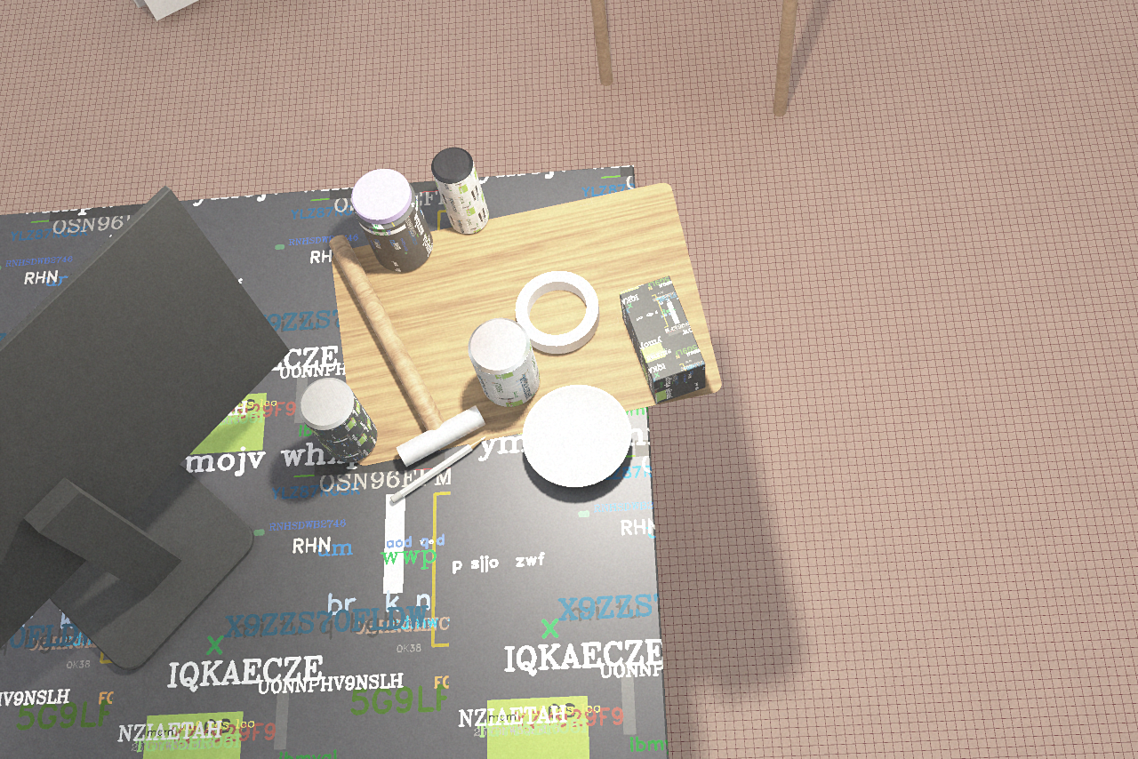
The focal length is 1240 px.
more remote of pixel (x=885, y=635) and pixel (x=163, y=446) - pixel (x=885, y=635)
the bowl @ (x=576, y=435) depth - 1.52 meters
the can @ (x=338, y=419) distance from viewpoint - 1.43 meters
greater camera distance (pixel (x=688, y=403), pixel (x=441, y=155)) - pixel (x=688, y=403)
